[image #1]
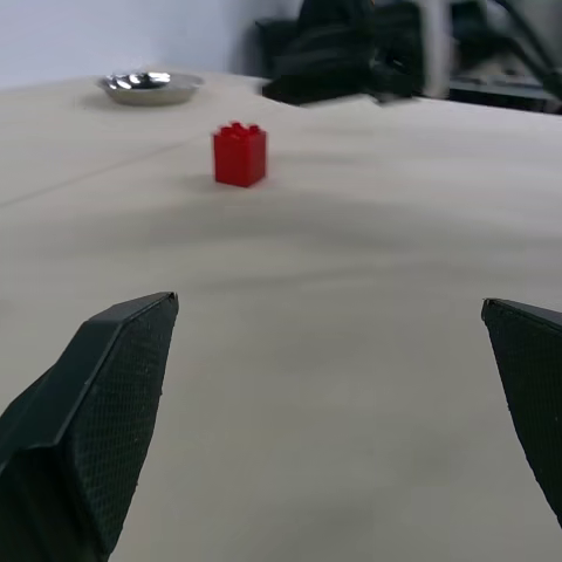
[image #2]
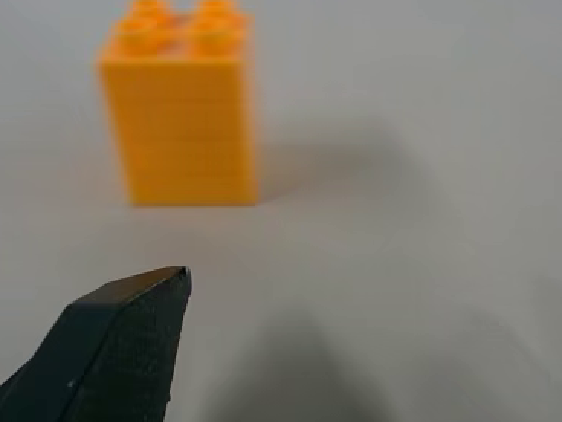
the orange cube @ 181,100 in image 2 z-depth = 135 mm
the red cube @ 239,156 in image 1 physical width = 42 mm
